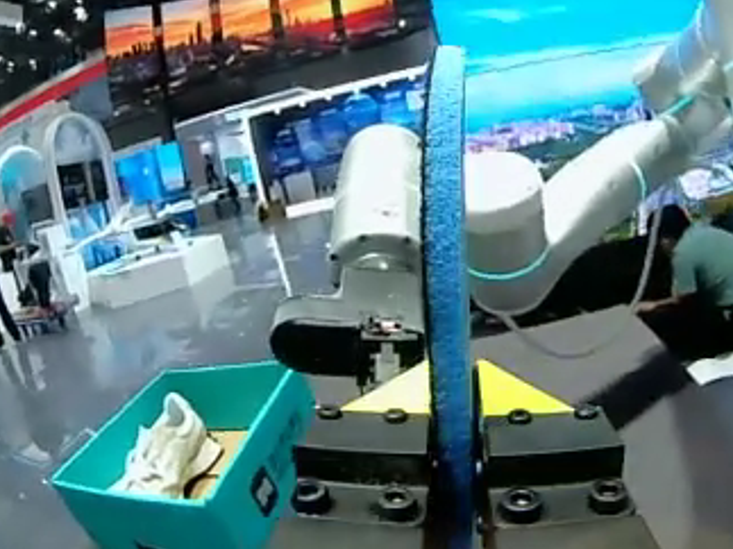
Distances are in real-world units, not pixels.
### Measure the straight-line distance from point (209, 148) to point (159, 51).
roughly 1.856 metres

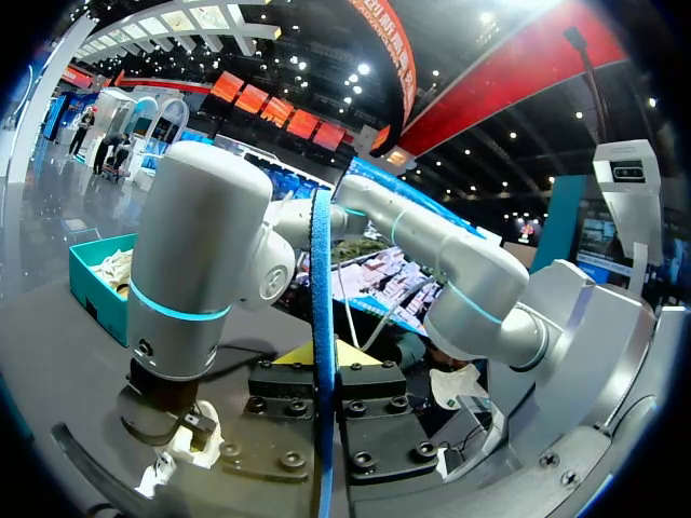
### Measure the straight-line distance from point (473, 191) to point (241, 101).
roughly 8.461 metres

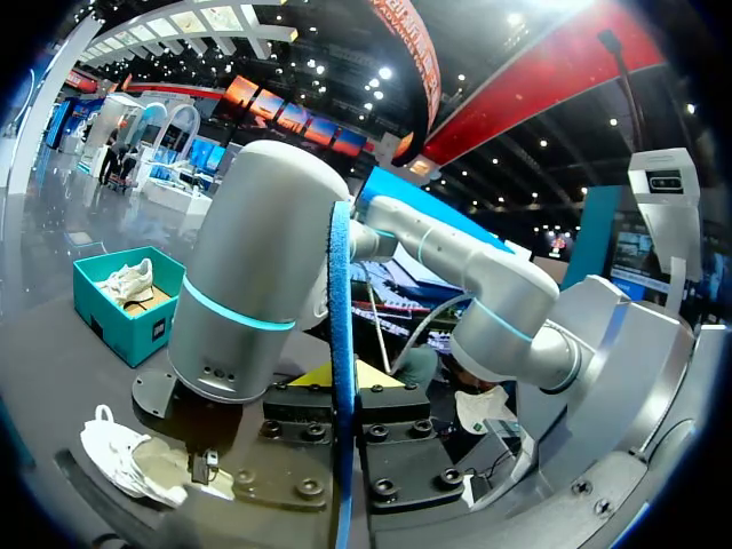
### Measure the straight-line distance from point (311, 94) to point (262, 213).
roughly 7.927 metres

